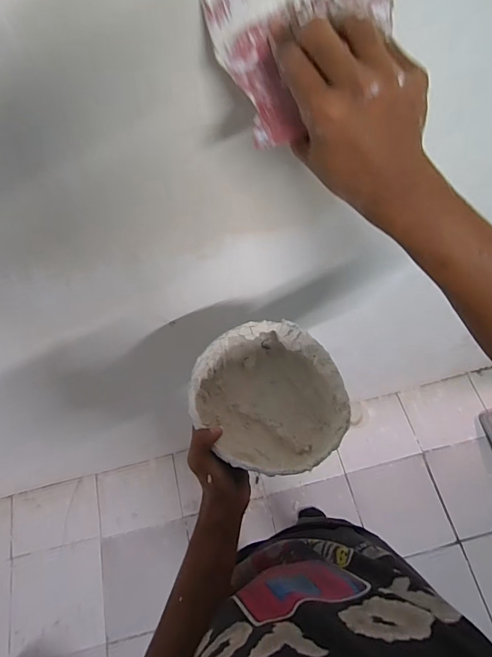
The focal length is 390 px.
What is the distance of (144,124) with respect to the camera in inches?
12.39

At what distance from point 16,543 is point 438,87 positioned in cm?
177.9

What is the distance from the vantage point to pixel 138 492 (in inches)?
53.36

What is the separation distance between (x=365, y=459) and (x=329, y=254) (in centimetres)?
73.4

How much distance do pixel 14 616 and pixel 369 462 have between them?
120.3 cm

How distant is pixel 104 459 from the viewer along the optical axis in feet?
4.499

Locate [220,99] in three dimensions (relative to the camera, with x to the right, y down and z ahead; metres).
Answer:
(-0.020, -0.182, 0.311)

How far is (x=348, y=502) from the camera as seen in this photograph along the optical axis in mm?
1295

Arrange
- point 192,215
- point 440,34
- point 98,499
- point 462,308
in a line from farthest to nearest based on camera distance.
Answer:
1. point 98,499
2. point 440,34
3. point 192,215
4. point 462,308

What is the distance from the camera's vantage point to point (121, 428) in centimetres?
135.7

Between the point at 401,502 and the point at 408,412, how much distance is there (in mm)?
312

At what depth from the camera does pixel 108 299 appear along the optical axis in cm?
50.8

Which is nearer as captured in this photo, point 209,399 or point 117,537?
point 209,399

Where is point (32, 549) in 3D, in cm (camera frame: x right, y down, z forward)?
(-67.7, 70.0, 123.9)

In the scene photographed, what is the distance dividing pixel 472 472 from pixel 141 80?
149.6 centimetres

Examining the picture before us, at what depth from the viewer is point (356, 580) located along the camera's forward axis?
0.320 meters

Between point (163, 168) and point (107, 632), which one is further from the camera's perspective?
point (107, 632)

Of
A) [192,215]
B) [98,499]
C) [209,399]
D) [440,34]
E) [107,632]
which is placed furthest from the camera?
[98,499]

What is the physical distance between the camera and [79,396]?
1.292m

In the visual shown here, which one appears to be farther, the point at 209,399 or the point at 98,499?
the point at 98,499

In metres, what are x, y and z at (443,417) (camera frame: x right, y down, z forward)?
(0.711, 0.320, 1.406)

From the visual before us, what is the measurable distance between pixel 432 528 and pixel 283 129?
1376 millimetres

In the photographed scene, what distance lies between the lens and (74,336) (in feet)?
1.831
